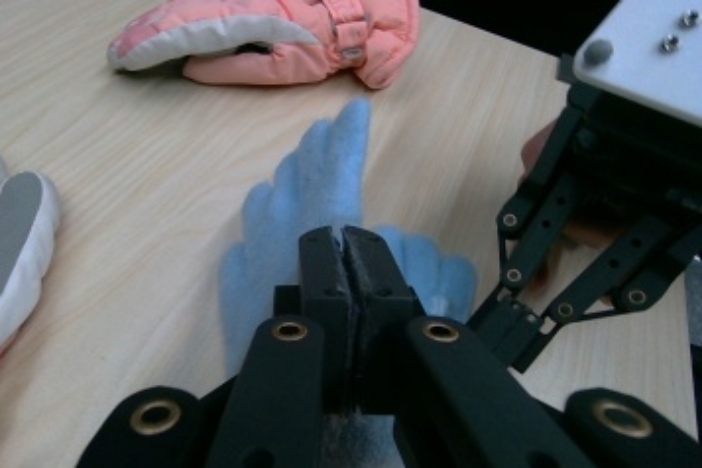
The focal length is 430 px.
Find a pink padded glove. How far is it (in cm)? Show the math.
Position in the image: (256, 42)
Endpoints: (111, 44), (413, 44)
Span in pixels = 413 - 111 = 302 px
Real span ≈ 19.4 cm
Distance = focal length × real span / span in pixels = 430 × 19.4 / 302 = 27.6 cm
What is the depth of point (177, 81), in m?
0.288
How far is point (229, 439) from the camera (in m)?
0.051
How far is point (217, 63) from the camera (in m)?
0.271
